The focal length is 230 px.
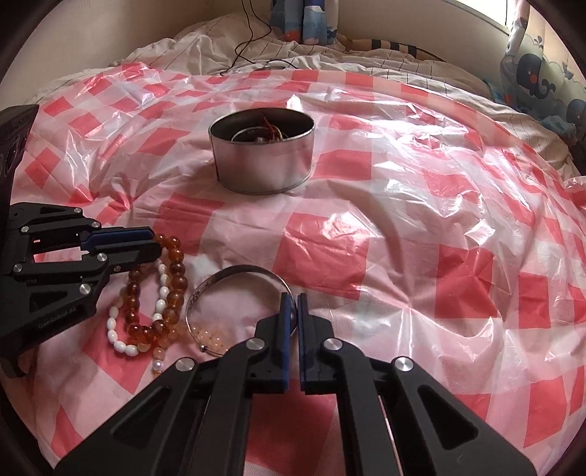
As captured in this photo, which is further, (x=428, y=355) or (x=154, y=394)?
(x=428, y=355)

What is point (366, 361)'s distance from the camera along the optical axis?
6.8cm

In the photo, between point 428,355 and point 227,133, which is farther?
point 227,133

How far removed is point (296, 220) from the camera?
6.12 inches

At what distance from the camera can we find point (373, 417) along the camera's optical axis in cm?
4.4

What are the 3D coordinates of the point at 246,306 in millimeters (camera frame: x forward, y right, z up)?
(127, -28, -35)

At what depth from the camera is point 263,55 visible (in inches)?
20.82

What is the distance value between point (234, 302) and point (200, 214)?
77mm

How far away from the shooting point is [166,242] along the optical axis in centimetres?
14.7

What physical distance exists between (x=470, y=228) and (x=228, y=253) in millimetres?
187

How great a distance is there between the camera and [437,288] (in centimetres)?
12.8

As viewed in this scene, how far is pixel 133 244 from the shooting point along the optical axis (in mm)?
121

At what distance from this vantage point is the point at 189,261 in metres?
0.143

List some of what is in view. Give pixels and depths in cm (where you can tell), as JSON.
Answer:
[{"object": "round metal tin", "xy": [262, 164], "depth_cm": 17.0}, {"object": "silver bangle", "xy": [219, 278]}, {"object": "red-and-white checked plastic sheet", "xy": [421, 227], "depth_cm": 14.8}]

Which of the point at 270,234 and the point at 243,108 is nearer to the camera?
the point at 270,234

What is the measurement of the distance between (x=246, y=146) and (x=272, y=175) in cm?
3.4

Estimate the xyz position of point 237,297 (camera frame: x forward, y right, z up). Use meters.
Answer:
(0.129, -0.034, -0.030)

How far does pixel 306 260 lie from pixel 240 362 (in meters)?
0.081
